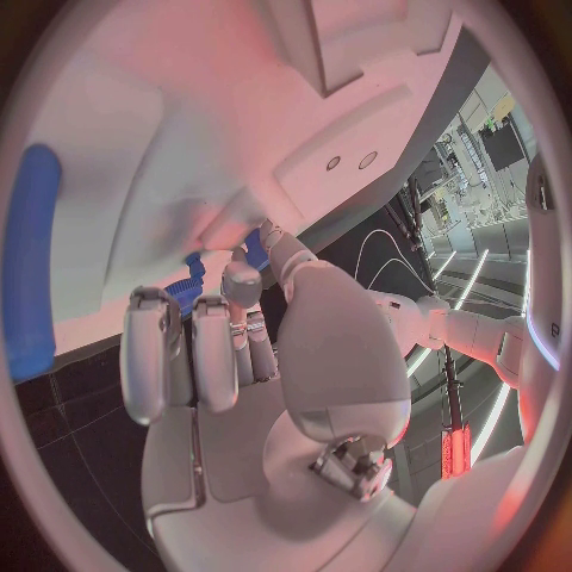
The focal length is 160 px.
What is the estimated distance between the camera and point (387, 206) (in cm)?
54.3

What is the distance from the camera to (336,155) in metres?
0.098

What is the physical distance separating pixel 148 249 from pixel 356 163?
173 millimetres

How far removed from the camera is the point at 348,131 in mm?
79

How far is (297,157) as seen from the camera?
0.089m

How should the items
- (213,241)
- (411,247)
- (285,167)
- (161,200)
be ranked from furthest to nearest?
(411,247) > (213,241) > (285,167) > (161,200)

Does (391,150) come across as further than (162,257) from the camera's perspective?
Yes

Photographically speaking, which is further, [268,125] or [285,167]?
[285,167]

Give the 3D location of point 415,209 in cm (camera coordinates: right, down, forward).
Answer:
(53.1, -24.4, 47.7)

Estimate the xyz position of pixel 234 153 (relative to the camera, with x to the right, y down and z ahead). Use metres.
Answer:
(-0.023, -0.051, 0.066)

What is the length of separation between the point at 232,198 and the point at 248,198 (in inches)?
0.43

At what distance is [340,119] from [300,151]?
0.099 ft

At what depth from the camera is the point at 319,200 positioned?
160 millimetres

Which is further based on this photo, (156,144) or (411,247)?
(411,247)

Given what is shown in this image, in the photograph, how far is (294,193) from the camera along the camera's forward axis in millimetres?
119

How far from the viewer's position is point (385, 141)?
10.6 cm

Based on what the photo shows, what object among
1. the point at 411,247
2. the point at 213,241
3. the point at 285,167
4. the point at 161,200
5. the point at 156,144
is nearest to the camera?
the point at 156,144

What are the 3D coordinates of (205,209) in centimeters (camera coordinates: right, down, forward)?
(-4.7, -3.8, 8.8)

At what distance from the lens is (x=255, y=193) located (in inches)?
4.02

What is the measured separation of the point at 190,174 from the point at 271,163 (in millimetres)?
48

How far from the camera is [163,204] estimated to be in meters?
0.063

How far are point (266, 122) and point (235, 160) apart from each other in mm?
22

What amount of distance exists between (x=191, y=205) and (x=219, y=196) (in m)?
0.018
